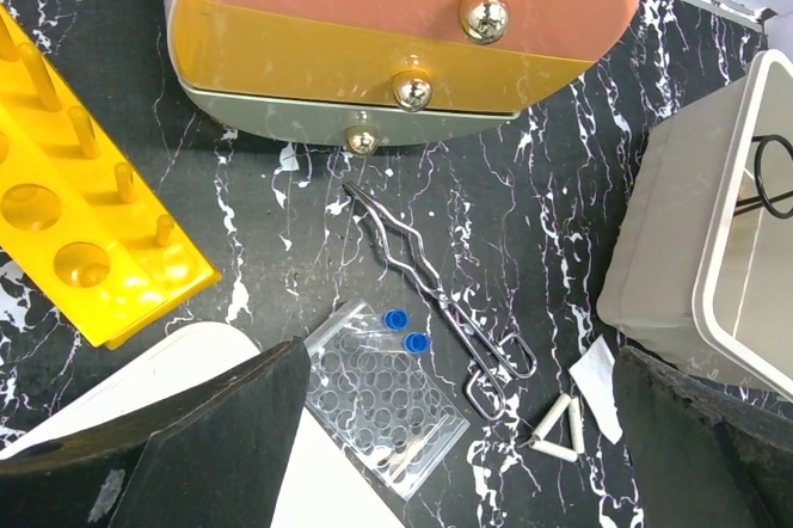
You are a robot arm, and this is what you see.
[request] How far am I from the yellow rack at (63,203), measured at the fingertips?
[reply] ~0.213 m
[request] How far is the white triangle at (561,430) in front of your fingers, counting only the gripper's forward direction?
[reply] ~0.133 m
[request] How far laterally do the gripper fingers have to travel to be aligned with the white triangle at (561,430)?
[reply] 0.096 m right
